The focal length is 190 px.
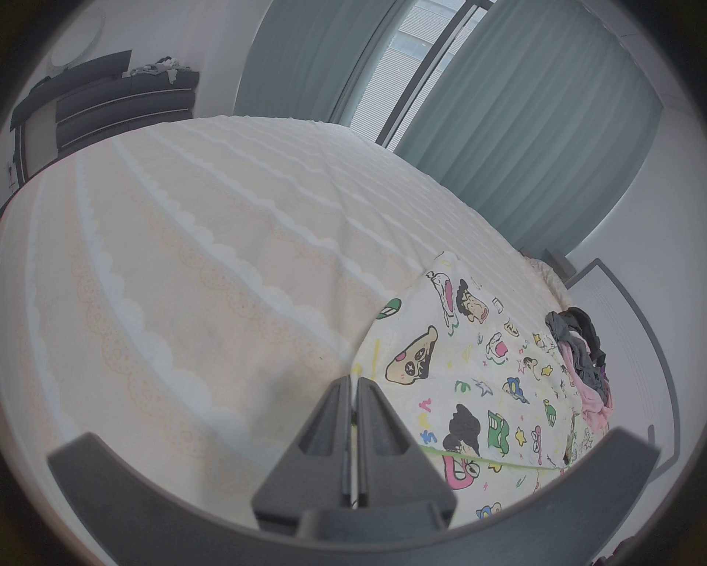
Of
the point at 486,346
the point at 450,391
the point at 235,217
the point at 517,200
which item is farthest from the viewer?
the point at 517,200

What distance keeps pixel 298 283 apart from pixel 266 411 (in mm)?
89

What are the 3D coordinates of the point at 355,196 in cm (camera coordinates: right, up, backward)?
(0.4, 14.1, -29.5)

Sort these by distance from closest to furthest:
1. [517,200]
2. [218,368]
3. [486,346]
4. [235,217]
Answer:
[218,368], [235,217], [486,346], [517,200]

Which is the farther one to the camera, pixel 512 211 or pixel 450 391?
pixel 512 211

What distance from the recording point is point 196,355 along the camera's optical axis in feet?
0.269

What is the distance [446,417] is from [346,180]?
366 mm

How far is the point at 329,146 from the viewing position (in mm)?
467

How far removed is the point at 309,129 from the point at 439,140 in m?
1.002

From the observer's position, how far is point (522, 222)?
1.147m

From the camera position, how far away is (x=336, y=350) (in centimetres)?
12.3

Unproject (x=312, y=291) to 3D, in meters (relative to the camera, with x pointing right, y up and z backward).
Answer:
(-0.031, -0.006, -0.144)

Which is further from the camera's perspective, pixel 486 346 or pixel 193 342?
pixel 486 346

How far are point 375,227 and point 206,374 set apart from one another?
24.1 centimetres

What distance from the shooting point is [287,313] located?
0.124 meters

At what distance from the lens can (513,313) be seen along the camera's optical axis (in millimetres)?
317

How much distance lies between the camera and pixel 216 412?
71 mm

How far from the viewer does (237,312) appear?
10.8 cm

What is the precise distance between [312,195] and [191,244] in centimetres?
16.4

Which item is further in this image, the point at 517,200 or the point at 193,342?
the point at 517,200

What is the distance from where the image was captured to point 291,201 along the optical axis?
0.686ft

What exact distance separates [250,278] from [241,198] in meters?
0.107

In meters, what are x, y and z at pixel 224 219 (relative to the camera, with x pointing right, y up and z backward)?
(-0.115, 0.058, -0.149)
